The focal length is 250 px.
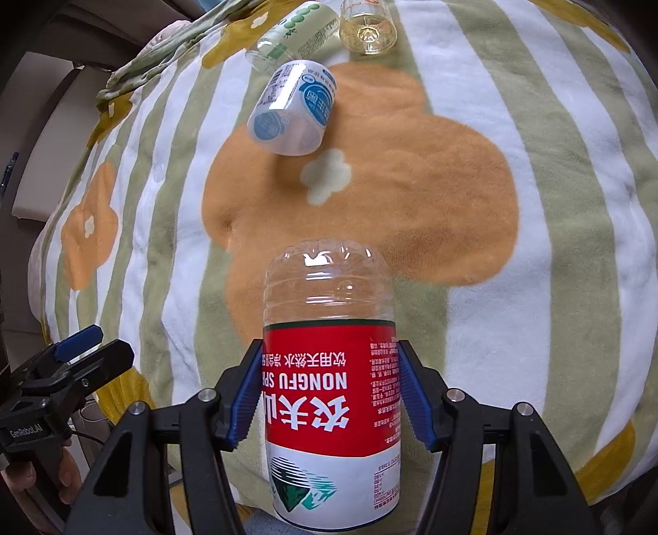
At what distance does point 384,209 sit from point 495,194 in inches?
3.10

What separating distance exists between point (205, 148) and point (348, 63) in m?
0.20

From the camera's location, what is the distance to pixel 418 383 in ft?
0.29

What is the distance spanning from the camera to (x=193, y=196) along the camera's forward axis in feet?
0.80

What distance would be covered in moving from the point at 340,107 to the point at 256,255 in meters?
0.15

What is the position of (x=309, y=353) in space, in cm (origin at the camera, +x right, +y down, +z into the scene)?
(-0.7, 2.7, 9.2)

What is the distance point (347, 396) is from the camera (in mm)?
88

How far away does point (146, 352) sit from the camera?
25.3 centimetres

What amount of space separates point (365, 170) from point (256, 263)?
11.3 cm

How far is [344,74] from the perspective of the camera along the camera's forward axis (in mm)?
194

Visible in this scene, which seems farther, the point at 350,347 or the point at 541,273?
the point at 541,273

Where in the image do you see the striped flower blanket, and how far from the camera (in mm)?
(411, 197), 155 mm

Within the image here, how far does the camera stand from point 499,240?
130 mm

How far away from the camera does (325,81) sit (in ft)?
0.53

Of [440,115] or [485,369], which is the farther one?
[440,115]

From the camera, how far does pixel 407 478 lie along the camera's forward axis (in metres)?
0.14

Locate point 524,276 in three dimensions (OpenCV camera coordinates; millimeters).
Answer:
(119, -3, 121)
